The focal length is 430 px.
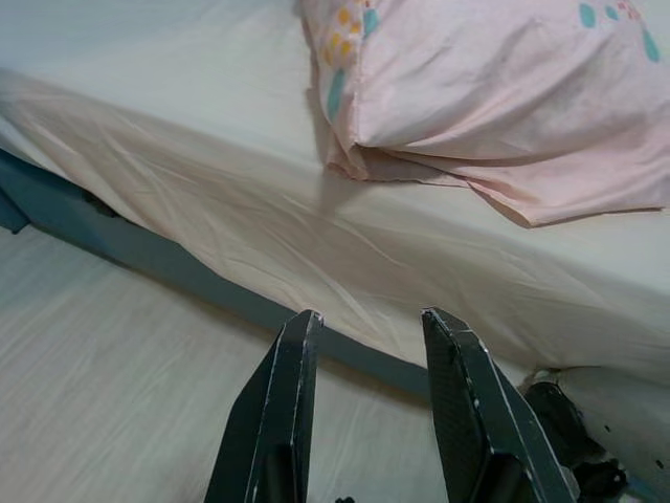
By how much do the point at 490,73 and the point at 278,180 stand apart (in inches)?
8.91

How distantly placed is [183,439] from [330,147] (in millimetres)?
555

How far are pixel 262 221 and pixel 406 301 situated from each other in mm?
192

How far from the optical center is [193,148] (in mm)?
480

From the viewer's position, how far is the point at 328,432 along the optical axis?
70.9 centimetres

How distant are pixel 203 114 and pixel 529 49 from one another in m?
0.338

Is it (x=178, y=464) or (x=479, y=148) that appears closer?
(x=479, y=148)

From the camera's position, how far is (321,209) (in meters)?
0.450

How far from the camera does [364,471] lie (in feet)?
2.221

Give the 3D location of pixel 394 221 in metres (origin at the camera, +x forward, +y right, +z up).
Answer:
(0.426, 0.055, 0.031)

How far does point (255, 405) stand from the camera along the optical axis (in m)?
0.077

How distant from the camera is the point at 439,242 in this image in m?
0.419

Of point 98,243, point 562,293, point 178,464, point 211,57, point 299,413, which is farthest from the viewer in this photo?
point 98,243

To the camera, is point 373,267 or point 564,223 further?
point 373,267

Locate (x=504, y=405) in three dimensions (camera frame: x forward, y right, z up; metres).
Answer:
(0.074, 0.029, -0.026)

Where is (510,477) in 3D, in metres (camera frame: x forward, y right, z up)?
(0.066, 0.027, -0.035)

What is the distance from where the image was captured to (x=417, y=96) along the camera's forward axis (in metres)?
0.341

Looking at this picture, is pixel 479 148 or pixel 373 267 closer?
pixel 479 148

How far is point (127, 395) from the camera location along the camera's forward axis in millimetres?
738

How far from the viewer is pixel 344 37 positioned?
15.25 inches

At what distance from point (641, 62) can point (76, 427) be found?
904 millimetres

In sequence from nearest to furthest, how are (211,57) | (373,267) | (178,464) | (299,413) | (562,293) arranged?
(299,413) → (562,293) → (373,267) → (211,57) → (178,464)

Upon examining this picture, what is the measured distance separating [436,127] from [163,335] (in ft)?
2.171
